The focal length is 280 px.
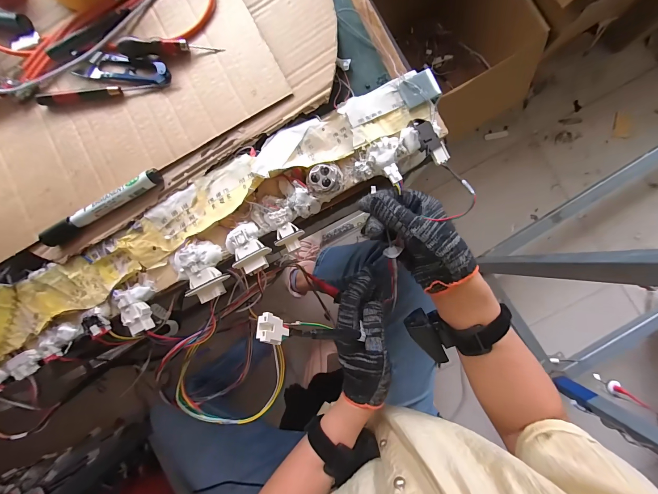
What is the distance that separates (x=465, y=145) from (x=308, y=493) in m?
1.143

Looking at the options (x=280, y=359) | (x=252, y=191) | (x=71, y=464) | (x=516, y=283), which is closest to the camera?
(x=252, y=191)

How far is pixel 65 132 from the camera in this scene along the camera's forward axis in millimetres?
321

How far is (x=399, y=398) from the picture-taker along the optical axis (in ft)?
1.493

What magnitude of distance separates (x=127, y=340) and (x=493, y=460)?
411mm

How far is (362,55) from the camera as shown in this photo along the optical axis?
0.325 metres

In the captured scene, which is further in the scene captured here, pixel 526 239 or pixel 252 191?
pixel 526 239

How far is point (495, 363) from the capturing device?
1.001 feet

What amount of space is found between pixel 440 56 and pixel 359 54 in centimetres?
97.3

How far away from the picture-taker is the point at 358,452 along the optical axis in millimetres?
352

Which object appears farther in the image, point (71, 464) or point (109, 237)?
point (71, 464)

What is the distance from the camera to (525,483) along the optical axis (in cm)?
22.5

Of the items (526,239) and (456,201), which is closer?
(526,239)

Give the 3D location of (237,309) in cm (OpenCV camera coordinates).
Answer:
(-12.0, 8.1, 36.4)

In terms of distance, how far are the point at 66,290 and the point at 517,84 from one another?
1209mm

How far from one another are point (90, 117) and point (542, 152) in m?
1.305

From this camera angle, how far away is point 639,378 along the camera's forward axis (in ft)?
3.298

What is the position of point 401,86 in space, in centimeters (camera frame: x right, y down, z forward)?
(7.7, -17.1, 29.7)

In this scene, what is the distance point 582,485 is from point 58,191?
1.889 feet

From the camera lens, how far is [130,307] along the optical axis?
294 mm

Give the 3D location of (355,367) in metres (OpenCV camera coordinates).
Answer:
(0.031, 0.141, 0.328)

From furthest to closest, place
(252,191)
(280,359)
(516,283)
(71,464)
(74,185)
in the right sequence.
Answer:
(516,283), (71,464), (280,359), (74,185), (252,191)

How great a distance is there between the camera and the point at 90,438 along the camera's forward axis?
0.709m
